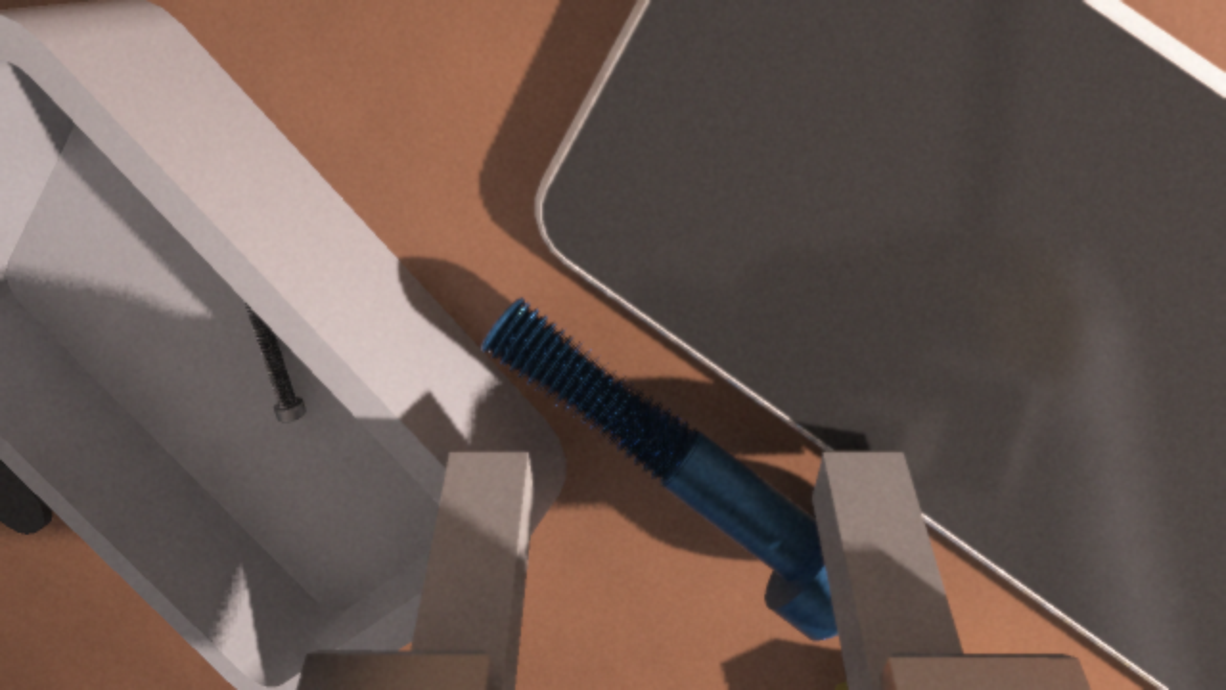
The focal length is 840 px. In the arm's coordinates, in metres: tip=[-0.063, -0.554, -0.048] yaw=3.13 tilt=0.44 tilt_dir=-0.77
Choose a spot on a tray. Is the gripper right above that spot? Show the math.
Tray: pixel (182, 367)
Spot straight below the gripper: (684, 450)
Offset right in the image ≈ -0.122 m
Offset up in the image ≈ -0.010 m (as if seen from straight overhead; perspective puts the point's pixel above the landing spot)
Image right, in the arm's axes = (cos(yaw), sin(yaw)) = (cos(3.13), sin(3.13)) = (-1.000, 0.012)
Image up, in the arm's axes = (-sin(yaw), cos(yaw)) = (-0.012, -1.000)
Move = offset right × image right + offset up × image up = -0.122 × (-1.000, 0.012) + (-0.010) × (-0.012, -1.000) = (0.122, 0.009) m
Goal = tip + move = (-0.063, -0.554) + (0.122, 0.009) = (0.059, -0.545) m
Distance to move = √(0.122² + 0.009²) = 0.122 m
Lined up (within 0.02 m)? 0.122 ≥ 0.02, so no
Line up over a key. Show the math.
Key: pixel (22, 505)
Spot straight below the gripper: (684, 450)
Offset right in the image ≈ -0.200 m
Offset up in the image ≈ -0.069 m
Image right, in the arm's axes = (cos(yaw), sin(yaw)) = (cos(3.13), sin(3.13)) = (-1.000, 0.012)
Image up, in the arm's axes = (-sin(yaw), cos(yaw)) = (-0.012, -1.000)
Move = offset right × image right + offset up × image up = -0.200 × (-1.000, 0.012) + (-0.069) × (-0.012, -1.000) = (0.201, 0.067) m
Goal = tip + move = (-0.063, -0.554) + (0.201, 0.067) = (0.138, -0.487) m
Distance to move = √(0.201² + 0.067²) = 0.212 m
Lined up before the move (within 0.02 m)? 0.212 ≥ 0.02, so no
